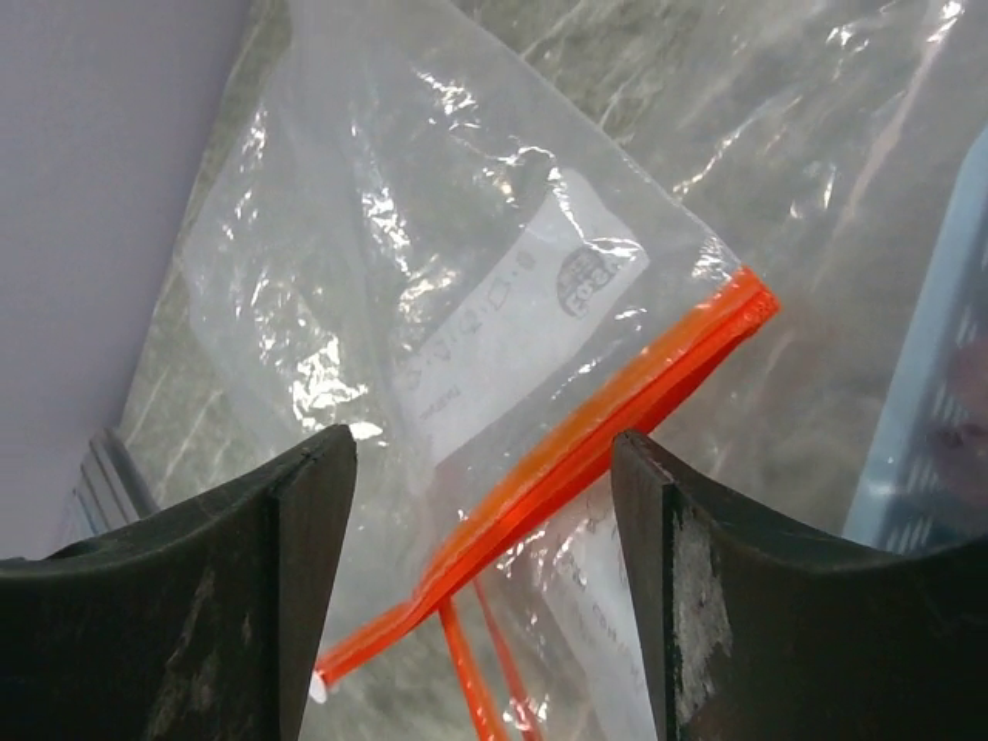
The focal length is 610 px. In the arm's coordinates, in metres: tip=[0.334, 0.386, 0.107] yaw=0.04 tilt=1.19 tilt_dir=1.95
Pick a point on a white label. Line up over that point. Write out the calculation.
White label: at (550, 292)
Spot straight below the gripper: (546, 439)
Gap right in the image ≈ -0.047 m
Gap up in the image ≈ 0.068 m
Image right, in the arm's axes = (cos(yaw), sin(yaw)) = (cos(0.04), sin(0.04)) = (0.999, 0.040)
Image up, in the arm's axes = (-sin(yaw), cos(yaw)) = (-0.040, 0.999)
Move = gap right × image right + gap up × image up = -0.047 × (0.999, 0.040) + 0.068 × (-0.040, 0.999) = (-0.050, 0.066) m
Goal = tip + move = (0.334, 0.386) + (-0.050, 0.066) = (0.284, 0.452) m
Distance to move = √((-0.050)² + 0.066²) = 0.083 m
Already lined up (within 0.02 m)? 0.083 ≥ 0.02, so no
